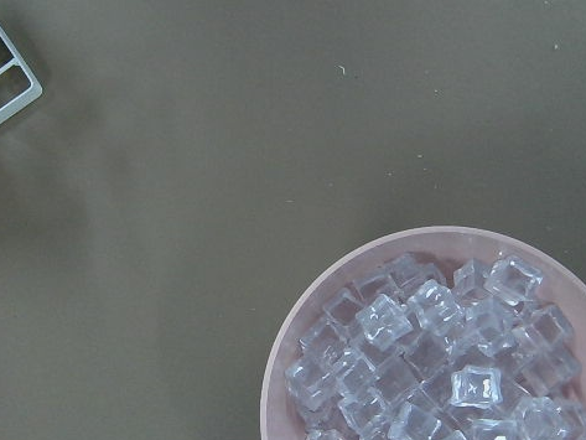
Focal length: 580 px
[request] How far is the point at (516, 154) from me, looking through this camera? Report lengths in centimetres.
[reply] 40.5 cm
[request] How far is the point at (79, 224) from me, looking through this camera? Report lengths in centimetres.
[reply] 42.2 cm
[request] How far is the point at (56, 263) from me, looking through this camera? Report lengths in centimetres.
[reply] 41.9 cm
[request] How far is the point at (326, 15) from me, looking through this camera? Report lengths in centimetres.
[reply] 42.6 cm
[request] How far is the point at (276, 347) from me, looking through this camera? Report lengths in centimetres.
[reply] 31.0 cm
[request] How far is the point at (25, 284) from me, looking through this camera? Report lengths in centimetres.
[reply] 41.9 cm
